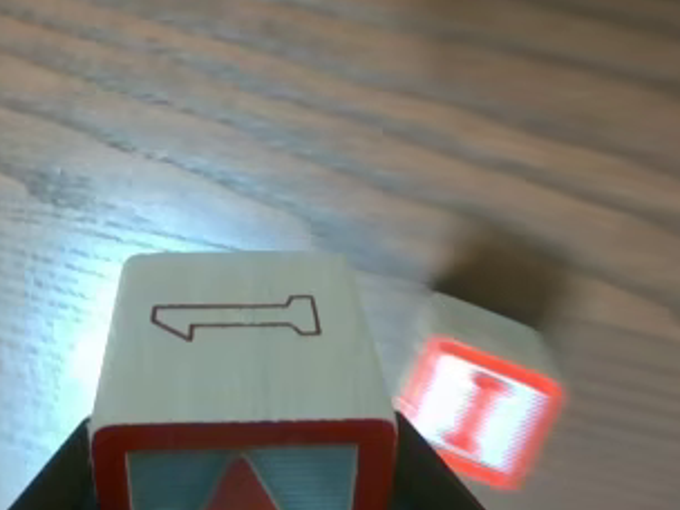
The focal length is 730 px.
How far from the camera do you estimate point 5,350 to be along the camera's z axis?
8.24 inches

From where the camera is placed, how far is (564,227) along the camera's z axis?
7.44 inches

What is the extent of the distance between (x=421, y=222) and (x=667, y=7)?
74 mm

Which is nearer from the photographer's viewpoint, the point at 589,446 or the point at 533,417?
the point at 533,417

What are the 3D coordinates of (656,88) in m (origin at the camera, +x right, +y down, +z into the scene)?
(0.073, -0.039, 0.178)

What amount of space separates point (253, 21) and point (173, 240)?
6.3 cm

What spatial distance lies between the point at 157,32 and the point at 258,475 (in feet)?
0.451

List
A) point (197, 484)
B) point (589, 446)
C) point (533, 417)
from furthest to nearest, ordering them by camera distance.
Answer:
point (589, 446), point (533, 417), point (197, 484)

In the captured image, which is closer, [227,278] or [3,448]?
[227,278]

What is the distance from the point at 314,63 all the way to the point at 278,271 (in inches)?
3.94

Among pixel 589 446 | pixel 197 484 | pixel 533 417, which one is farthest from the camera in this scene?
pixel 589 446

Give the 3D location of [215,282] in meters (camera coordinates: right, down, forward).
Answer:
(-0.016, 0.003, 0.090)

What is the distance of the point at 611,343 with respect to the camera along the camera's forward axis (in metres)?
0.197

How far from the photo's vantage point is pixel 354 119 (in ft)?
0.603

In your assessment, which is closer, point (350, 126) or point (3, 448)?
point (350, 126)

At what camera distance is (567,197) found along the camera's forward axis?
0.187 m

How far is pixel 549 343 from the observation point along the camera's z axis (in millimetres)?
199

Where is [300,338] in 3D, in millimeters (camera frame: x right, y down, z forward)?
(-5, 9, 82)

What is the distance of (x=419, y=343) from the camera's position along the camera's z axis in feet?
0.655

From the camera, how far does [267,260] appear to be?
0.095 metres

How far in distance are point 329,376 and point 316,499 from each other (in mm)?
12

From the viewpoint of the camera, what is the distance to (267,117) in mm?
184
